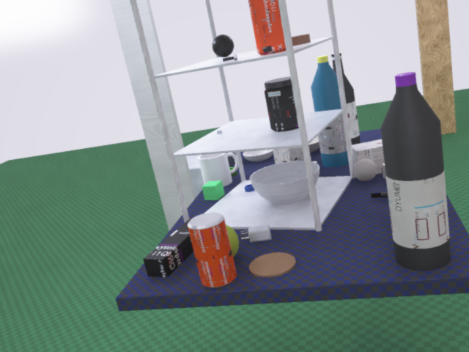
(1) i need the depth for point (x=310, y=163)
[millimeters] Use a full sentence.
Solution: From the lens, point (x=310, y=163) is about 949 mm away.
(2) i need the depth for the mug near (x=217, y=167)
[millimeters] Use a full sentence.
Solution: From the lens, the mug near (x=217, y=167) is about 1393 mm away.
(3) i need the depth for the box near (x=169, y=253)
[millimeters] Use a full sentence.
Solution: From the lens, the box near (x=169, y=253) is about 937 mm away.
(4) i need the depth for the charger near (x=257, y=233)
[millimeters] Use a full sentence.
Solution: From the lens, the charger near (x=257, y=233) is about 989 mm away.
